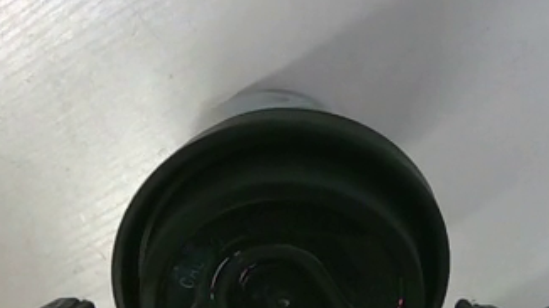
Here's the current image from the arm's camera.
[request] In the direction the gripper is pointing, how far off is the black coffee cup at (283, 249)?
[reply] Approx. 0.007 meters.
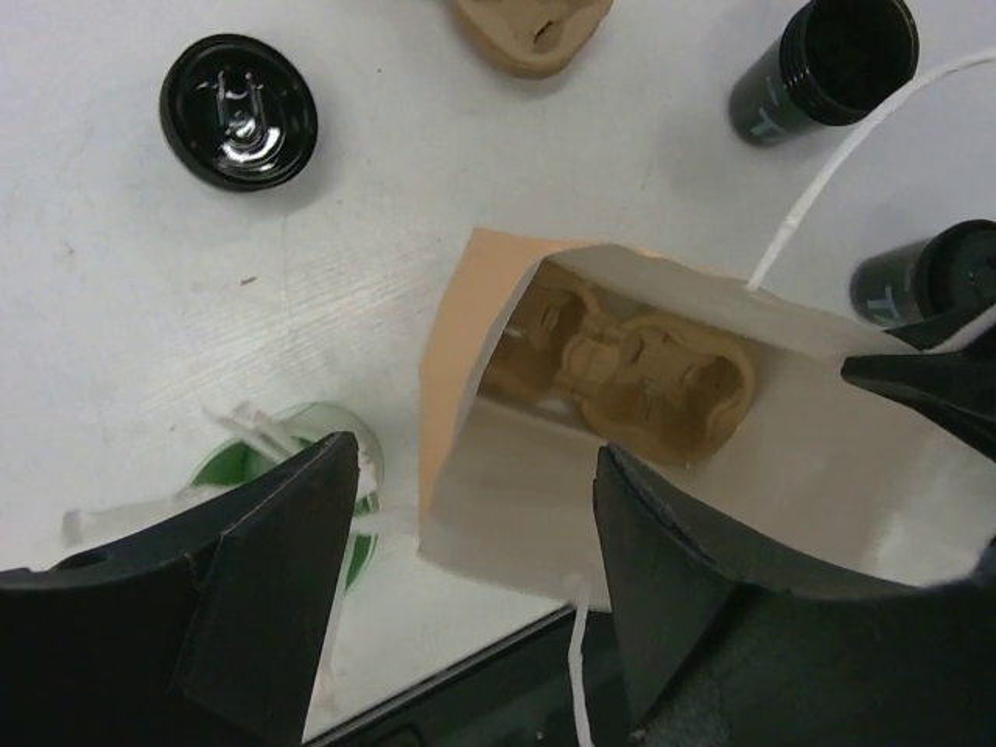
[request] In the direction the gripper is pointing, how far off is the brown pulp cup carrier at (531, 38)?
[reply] Approx. 0.413 meters.
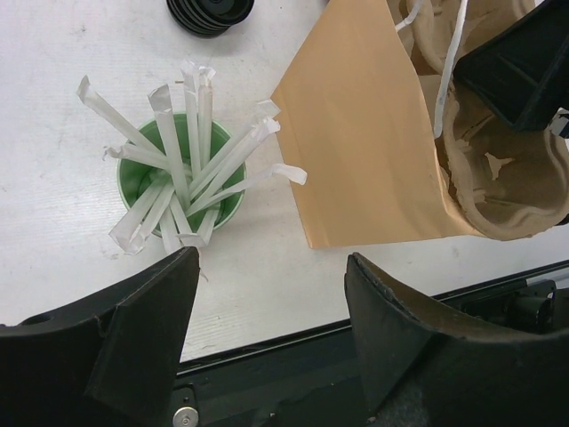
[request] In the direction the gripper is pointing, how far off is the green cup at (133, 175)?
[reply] Approx. 0.141 meters.
